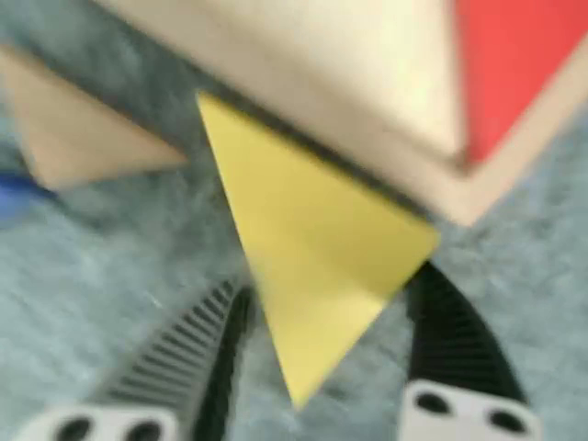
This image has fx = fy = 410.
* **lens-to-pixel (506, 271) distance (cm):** 12.1
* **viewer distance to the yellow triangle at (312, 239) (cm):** 10.9
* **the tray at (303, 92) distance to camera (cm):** 10.1
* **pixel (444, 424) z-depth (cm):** 6.8
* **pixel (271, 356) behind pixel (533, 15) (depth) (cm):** 4.4
